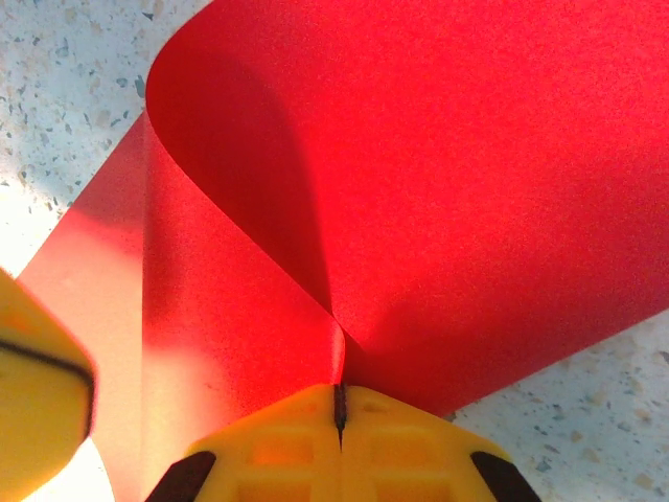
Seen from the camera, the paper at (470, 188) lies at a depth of 3.0 inches.
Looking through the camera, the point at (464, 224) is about 3.0 inches away.
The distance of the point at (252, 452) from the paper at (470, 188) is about 2.3 inches.
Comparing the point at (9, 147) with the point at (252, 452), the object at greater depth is the point at (9, 147).
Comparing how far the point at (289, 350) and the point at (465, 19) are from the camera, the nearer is the point at (465, 19).
